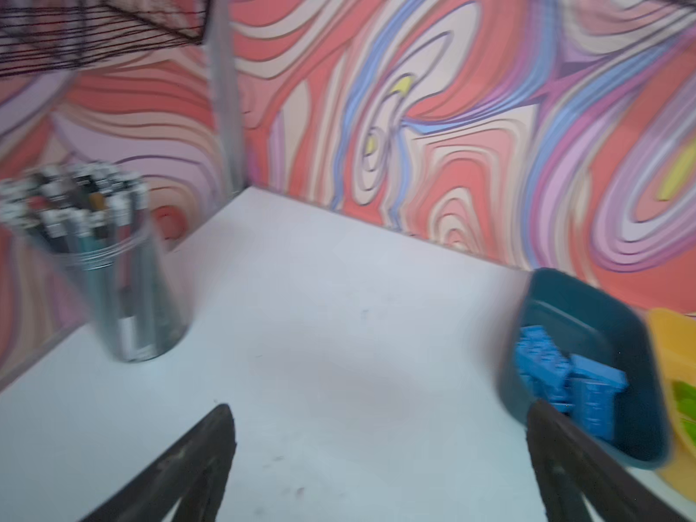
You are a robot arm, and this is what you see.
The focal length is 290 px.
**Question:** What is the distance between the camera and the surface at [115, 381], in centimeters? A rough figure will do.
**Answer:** 33 cm

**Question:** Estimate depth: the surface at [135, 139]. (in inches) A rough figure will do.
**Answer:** 17 in

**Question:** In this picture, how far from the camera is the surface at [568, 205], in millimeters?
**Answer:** 471 mm

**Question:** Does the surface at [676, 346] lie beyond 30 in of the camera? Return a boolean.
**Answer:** False

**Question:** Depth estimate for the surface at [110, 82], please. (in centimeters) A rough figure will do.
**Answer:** 39 cm

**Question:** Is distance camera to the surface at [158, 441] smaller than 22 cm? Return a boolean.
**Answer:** False

